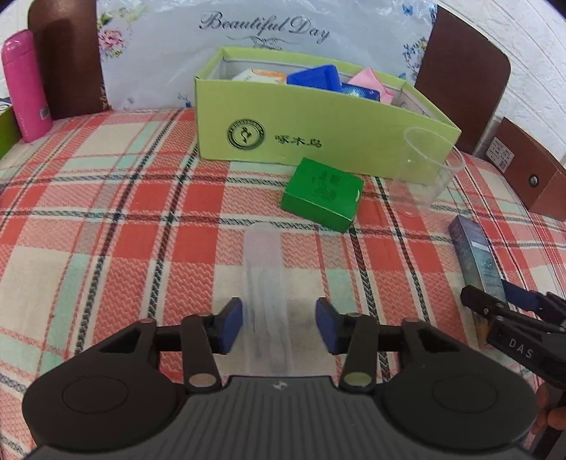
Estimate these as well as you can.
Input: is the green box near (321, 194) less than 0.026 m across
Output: nope
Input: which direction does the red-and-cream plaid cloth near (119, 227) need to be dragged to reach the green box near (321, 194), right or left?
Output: right
